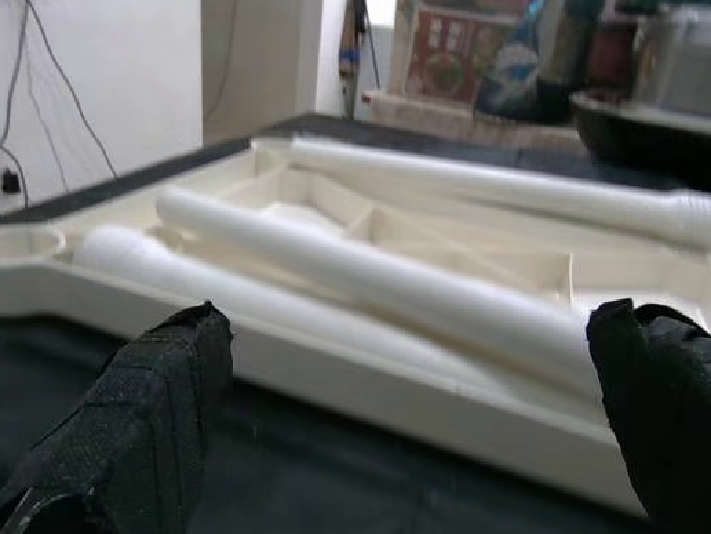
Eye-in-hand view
**Question:** What's farther from the viewpoint: the spot at pixel (631, 276) or the spot at pixel (491, 530)?
**Answer:** the spot at pixel (631, 276)

**Question:** How far away does the spot at pixel (441, 111) sit from the point where this was shot? No need to be exact.
**Answer:** about 115 centimetres

**Question:** Give me the depth of the spot at pixel (420, 479). No need to be exact.
**Answer:** about 22 centimetres

**Question:** what depth is the spot at pixel (64, 225) at
No need to be exact.
**Answer:** about 32 centimetres

